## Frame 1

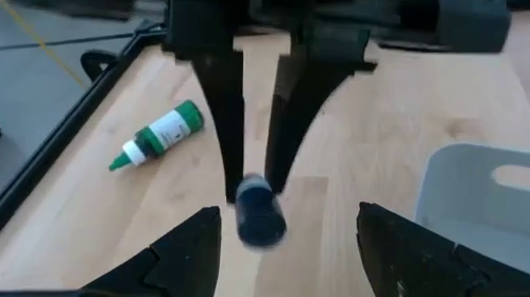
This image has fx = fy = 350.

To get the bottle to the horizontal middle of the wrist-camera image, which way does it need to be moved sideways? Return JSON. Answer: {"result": "right"}
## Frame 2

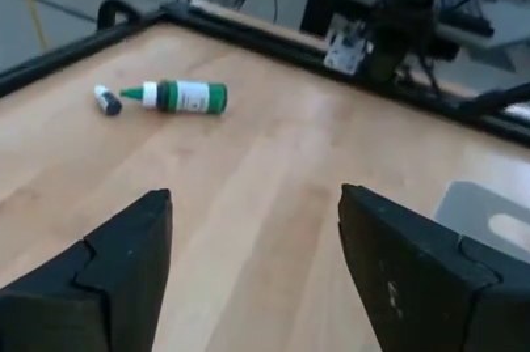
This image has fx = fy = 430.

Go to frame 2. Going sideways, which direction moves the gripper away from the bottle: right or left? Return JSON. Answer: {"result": "right"}
